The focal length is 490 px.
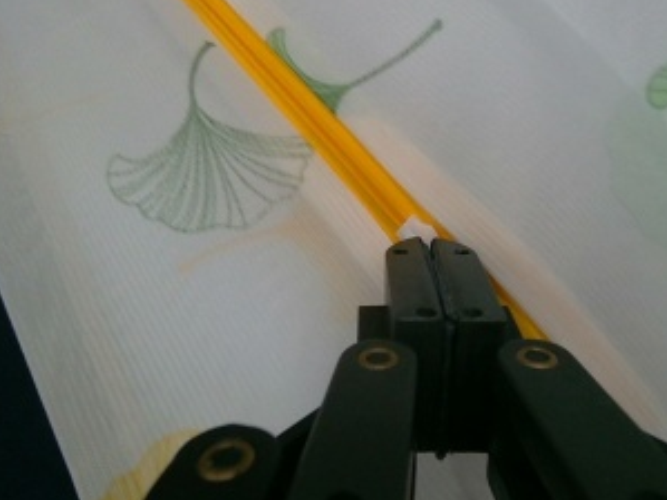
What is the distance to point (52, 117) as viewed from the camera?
15.8 cm

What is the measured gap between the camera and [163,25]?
0.172 metres

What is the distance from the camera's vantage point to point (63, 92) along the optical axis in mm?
164

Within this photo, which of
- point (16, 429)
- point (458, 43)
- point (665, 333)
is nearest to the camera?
point (665, 333)

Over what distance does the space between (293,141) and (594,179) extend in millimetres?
85

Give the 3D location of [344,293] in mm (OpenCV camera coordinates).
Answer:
(3, 10, 109)

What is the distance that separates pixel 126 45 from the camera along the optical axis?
0.170 m

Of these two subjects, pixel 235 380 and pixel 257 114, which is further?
pixel 257 114

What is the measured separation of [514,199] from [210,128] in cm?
9.2

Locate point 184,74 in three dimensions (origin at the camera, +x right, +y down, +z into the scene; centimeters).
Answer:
(-4.8, -5.7, 16.2)

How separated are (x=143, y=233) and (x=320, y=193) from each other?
4.5 cm

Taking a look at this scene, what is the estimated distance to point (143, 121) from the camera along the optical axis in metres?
0.153

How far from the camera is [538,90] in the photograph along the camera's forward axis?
0.142 m

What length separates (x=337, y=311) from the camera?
0.352 feet

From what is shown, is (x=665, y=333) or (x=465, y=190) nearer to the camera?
(x=665, y=333)

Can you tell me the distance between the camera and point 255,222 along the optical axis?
4.93 inches

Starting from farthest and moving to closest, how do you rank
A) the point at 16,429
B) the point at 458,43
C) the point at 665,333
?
1. the point at 458,43
2. the point at 16,429
3. the point at 665,333

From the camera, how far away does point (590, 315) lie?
0.101m

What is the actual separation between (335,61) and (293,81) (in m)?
0.015

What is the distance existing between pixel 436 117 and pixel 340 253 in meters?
0.056

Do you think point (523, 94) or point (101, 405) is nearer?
point (101, 405)

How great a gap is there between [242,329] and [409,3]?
0.388ft

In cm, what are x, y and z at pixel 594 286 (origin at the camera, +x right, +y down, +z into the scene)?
(5.8, 0.8, 10.1)
